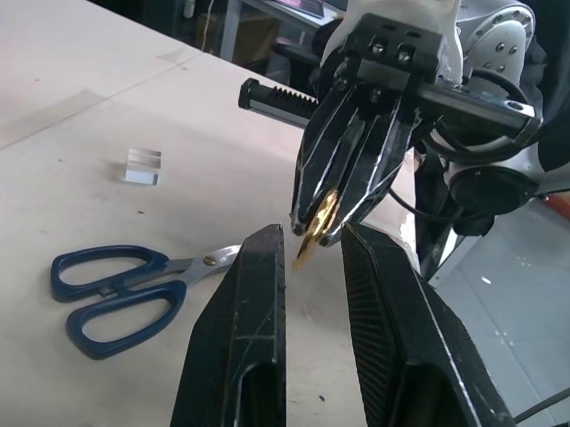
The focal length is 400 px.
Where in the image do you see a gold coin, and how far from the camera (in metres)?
(322, 224), 0.107 metres

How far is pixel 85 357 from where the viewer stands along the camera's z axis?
0.214m

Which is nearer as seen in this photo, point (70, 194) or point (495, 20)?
point (495, 20)

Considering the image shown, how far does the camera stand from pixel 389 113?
0.147 metres

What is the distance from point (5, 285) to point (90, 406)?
0.311 ft

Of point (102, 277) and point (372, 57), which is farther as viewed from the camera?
point (102, 277)

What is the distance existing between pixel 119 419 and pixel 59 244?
130 millimetres

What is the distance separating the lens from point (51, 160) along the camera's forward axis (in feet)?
1.067

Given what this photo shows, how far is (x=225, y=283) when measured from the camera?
0.074 meters

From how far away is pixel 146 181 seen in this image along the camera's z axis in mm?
343

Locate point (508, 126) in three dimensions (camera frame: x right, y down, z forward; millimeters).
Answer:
(83, -32, 147)

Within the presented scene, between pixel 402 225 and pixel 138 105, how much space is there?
32.4cm

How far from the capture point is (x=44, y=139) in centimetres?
34.3

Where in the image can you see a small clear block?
[143, 166]

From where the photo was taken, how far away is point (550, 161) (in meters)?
0.316

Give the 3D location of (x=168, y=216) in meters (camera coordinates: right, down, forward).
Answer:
(-0.095, 0.003, 0.321)

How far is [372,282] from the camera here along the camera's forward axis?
72 mm

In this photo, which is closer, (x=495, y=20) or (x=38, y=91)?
(x=495, y=20)

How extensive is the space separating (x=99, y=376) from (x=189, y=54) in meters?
0.538
